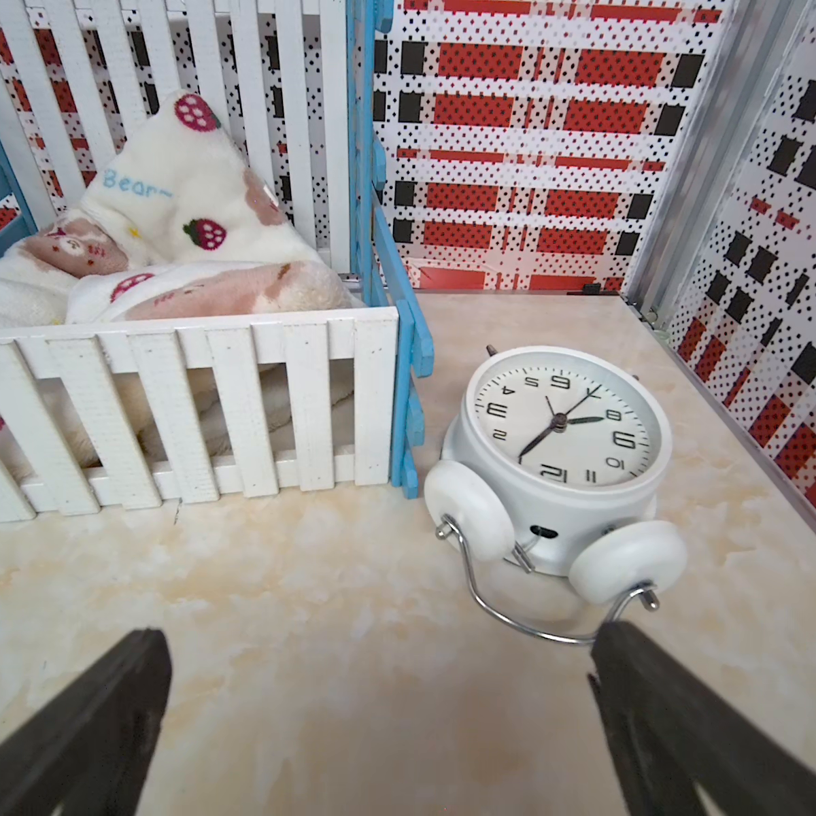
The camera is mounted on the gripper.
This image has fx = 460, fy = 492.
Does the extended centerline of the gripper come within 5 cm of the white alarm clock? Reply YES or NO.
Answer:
NO
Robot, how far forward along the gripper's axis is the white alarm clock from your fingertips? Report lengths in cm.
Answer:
about 10.6 cm
